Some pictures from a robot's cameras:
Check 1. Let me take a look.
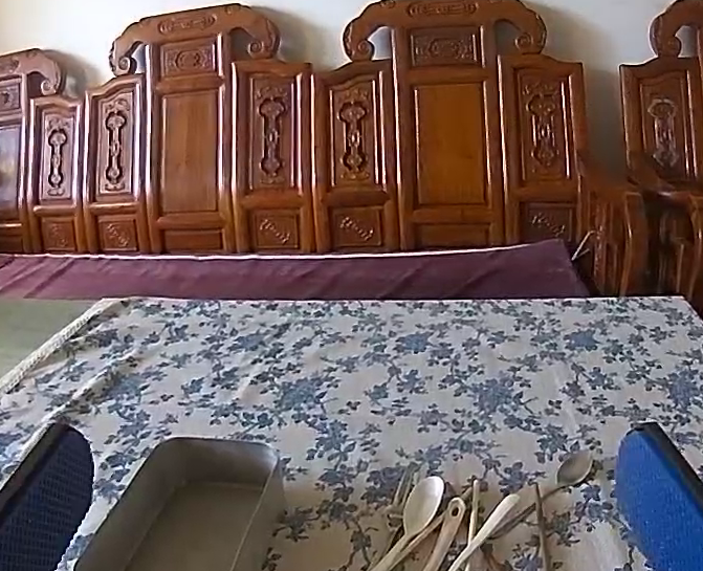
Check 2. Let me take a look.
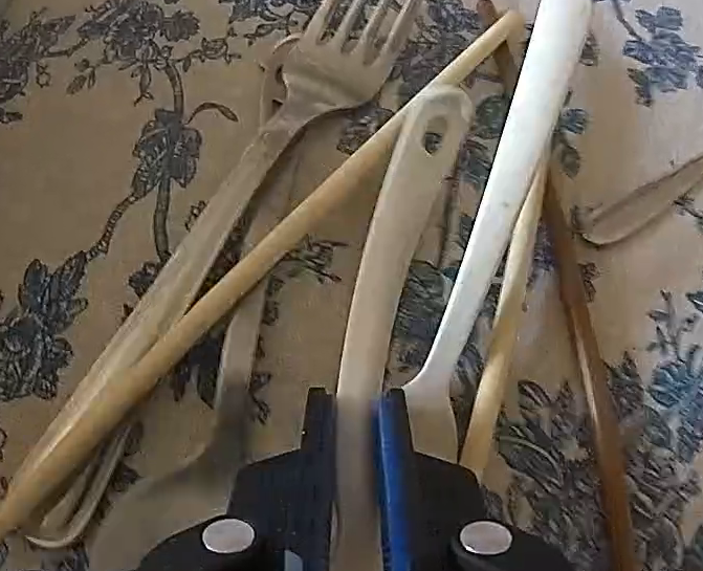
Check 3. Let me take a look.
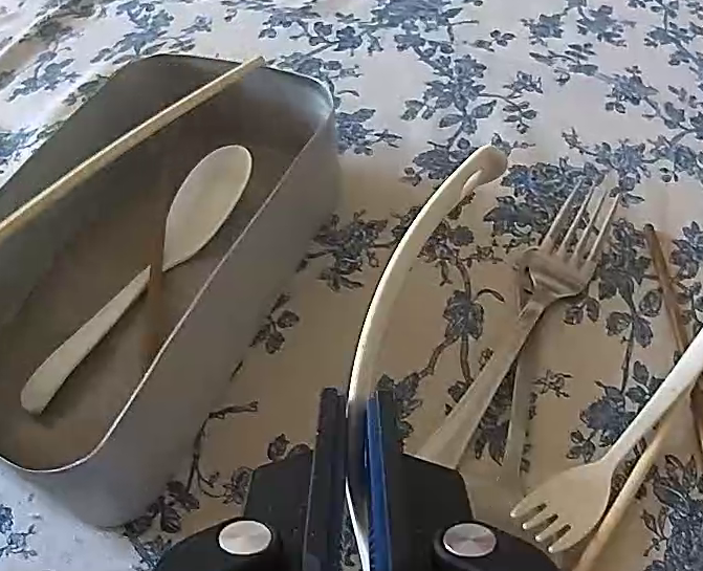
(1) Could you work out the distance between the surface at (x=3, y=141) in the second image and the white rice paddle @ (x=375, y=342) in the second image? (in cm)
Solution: 11
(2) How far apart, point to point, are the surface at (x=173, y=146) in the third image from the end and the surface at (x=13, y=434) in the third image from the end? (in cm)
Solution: 120
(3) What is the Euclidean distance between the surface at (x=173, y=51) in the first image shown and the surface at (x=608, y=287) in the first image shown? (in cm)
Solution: 131
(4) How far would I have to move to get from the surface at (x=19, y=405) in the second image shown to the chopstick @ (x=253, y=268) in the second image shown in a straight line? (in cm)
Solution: 6
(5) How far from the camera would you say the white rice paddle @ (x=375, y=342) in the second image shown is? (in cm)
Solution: 13
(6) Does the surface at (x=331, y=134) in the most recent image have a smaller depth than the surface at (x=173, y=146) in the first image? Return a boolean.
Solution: True
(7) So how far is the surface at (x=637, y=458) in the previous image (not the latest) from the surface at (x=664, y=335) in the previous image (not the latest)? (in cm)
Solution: 3
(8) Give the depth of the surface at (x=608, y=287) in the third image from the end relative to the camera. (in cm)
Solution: 121
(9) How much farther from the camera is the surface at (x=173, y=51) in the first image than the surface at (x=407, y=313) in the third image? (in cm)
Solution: 143
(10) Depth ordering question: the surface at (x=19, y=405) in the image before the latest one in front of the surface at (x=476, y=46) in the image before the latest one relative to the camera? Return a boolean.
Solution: True
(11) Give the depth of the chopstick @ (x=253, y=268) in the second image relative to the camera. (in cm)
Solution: 14
